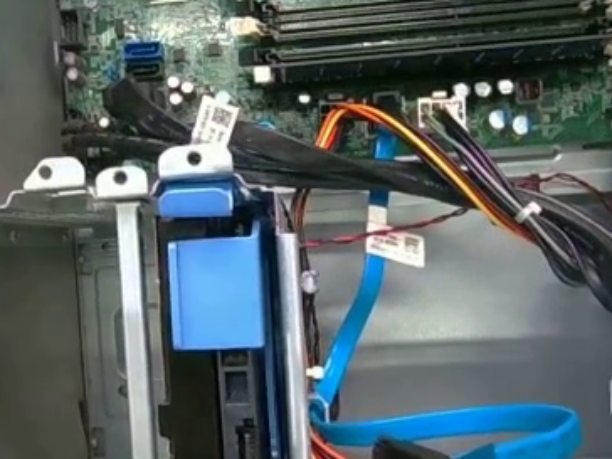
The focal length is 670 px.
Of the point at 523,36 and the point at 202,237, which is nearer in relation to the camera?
the point at 202,237

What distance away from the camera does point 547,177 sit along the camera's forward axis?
1.000ft

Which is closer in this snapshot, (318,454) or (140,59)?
(318,454)

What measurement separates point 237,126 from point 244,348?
0.10 meters

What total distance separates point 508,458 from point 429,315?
0.600 ft

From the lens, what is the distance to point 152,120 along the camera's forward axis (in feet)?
0.78

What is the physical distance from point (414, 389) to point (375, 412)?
2.1 centimetres

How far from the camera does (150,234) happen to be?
0.16 m

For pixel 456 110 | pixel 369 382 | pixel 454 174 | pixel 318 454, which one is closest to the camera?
pixel 318 454

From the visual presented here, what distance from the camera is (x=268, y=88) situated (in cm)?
29.6

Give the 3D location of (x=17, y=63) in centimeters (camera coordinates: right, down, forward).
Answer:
(-10.6, -6.2, 23.7)

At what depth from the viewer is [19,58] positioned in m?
0.24

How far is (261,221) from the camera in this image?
16.4cm

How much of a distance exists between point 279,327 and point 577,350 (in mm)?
199

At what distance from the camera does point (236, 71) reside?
0.976 ft

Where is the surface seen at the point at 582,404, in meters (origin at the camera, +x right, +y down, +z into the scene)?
(0.124, 0.080, 0.315)

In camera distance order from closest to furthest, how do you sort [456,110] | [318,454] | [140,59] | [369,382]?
[318,454] → [456,110] → [140,59] → [369,382]

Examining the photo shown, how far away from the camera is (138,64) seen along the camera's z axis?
0.955 feet

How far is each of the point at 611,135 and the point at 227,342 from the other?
21.7cm

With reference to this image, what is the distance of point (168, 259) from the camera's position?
15.4cm

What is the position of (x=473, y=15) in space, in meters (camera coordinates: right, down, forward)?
(0.069, -0.089, 0.294)

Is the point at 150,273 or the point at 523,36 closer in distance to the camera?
the point at 150,273

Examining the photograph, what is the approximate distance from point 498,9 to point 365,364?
0.16 m
